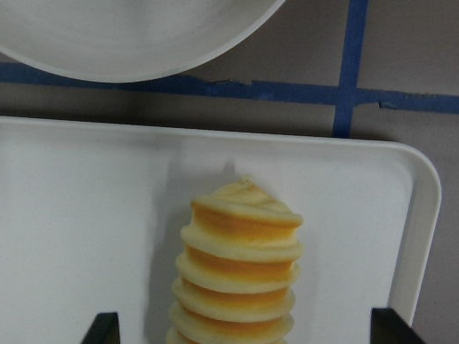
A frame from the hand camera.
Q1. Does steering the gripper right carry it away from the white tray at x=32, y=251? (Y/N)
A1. Y

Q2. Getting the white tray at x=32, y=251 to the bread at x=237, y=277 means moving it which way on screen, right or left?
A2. right

